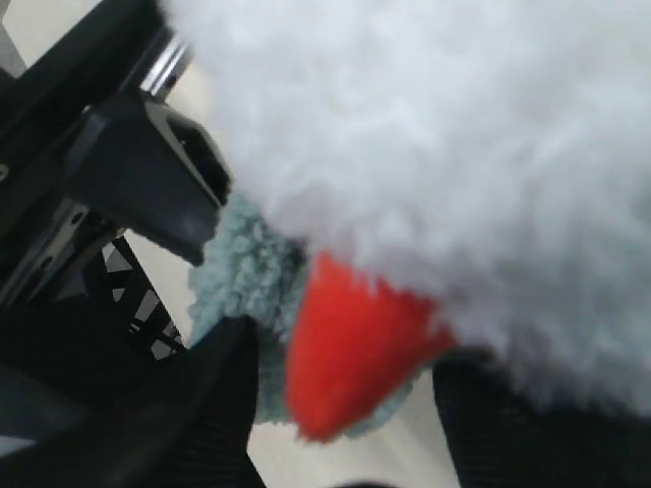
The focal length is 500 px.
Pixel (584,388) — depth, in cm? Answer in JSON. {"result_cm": 6.9}
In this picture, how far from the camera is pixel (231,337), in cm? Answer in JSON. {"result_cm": 9.9}
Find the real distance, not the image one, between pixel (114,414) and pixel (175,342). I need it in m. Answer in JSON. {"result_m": 0.441}
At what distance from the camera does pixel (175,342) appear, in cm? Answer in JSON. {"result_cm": 48.8}
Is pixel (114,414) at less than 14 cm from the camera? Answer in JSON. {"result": true}
